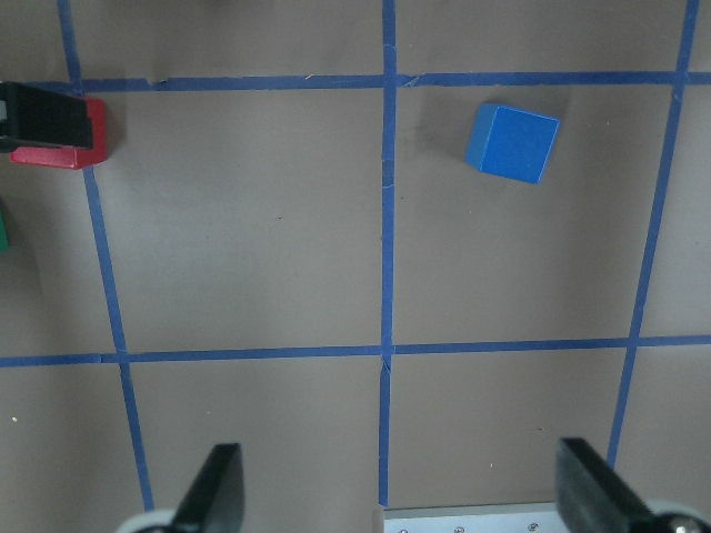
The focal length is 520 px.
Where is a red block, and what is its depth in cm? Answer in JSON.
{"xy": [60, 158], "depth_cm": 37.1}
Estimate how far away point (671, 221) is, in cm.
45.8
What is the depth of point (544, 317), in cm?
48.5
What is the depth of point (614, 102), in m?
0.423
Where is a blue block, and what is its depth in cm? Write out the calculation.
Location: (512, 139)
Edge pixels: (472, 132), (548, 152)
Size in the image = √((548 − 472)² + (152 − 132)²) = 79 px
Real size ≈ 6.2 cm
Depth = focal length × real size / size in the image = 520 × 6.2 / 79 = 40.8 cm
